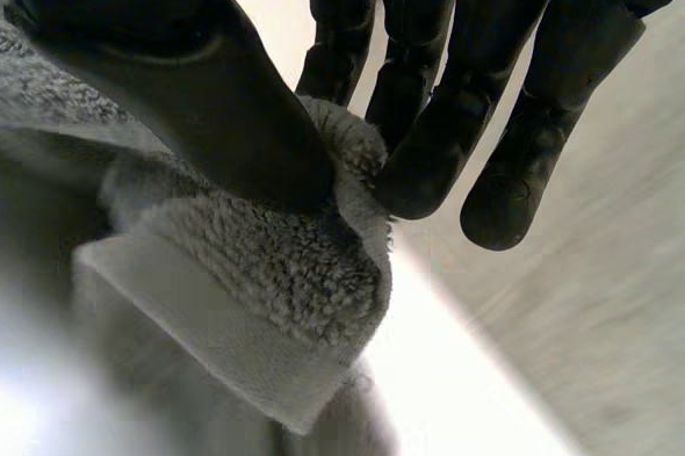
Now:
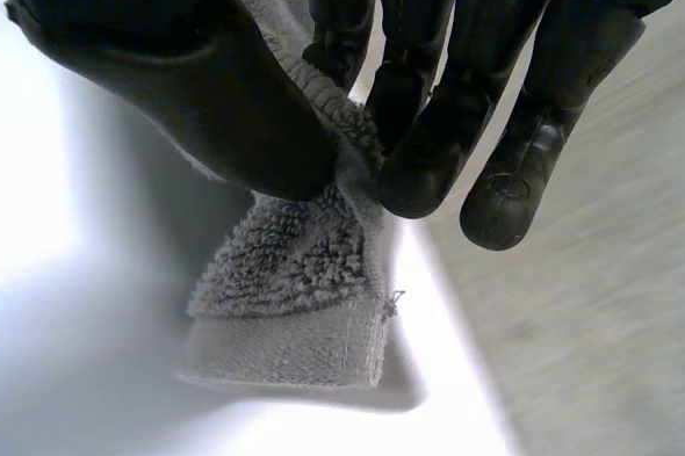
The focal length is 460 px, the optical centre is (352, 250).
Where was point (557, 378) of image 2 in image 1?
[673, 455]
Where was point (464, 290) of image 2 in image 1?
[544, 383]
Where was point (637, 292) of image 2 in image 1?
out of view
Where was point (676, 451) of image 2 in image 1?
out of view
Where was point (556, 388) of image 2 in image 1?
out of view
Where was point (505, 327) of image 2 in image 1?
[598, 412]
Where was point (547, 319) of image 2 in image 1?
[638, 394]
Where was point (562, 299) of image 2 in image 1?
[645, 371]
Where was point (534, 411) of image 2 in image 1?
out of view
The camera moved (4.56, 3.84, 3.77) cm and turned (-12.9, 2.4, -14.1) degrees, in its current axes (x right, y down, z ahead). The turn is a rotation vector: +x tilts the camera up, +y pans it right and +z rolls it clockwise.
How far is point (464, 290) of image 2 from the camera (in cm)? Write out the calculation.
In image 1: (544, 383)
Lens distortion: small
Without the rotation = (544, 383) rotated by (12.9, -2.4, 14.1) degrees = (490, 313)
Disparity in x = 490 - 464 = 26 px
Pixels from centre = 490 - 352 = 138 px
Depth = (focal length * move right - pixels from centre * move ahead) / disparity = (460 * 4.56 - 138 * 3.77) / 26 = (2097.6 - 520.26) / 26 = 1577.34 / 26 = 60.7 cm
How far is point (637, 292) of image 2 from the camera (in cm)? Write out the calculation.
In image 1: out of view, so can't triangulate
Depth by eye ~ 51.4 cm
